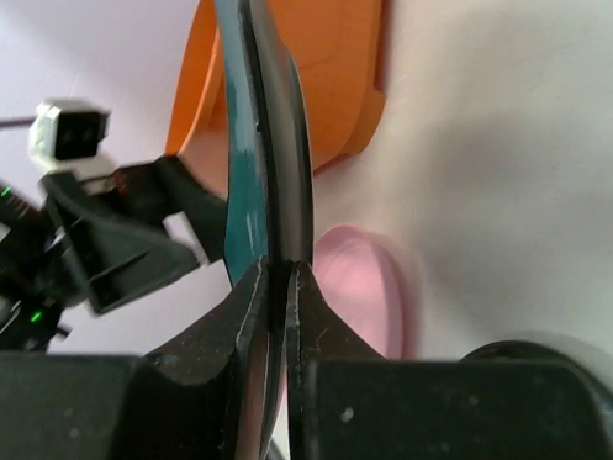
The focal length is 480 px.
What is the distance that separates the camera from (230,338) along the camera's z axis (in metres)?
0.09

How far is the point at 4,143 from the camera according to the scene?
2.428 feet

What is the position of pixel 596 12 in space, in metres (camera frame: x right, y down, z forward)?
(0.157, -0.117, 0.256)

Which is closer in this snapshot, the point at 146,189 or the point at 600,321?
the point at 600,321

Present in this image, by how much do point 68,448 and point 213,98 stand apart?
1.283ft

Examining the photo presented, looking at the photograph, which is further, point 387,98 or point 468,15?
point 387,98

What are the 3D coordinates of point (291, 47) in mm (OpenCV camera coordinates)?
(-13, -157, 411)

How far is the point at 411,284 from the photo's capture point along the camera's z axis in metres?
0.37

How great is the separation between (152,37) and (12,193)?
51.6 cm

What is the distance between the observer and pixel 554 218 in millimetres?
259

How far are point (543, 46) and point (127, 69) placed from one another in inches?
27.07

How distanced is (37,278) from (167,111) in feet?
1.61

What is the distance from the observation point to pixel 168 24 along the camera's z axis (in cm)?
80.6

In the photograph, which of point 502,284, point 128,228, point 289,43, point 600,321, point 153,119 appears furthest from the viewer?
point 153,119

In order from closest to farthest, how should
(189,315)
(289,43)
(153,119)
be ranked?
(289,43) < (153,119) < (189,315)

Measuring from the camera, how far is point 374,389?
0.124 feet

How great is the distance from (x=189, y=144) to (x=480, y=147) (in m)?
0.27

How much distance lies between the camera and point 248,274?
0.13 m

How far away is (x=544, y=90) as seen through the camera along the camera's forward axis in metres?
0.28

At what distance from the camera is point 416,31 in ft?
1.42

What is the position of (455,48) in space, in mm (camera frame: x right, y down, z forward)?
(116, -141, 372)

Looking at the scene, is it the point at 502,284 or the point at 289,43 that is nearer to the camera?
the point at 502,284

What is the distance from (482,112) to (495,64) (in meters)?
0.03
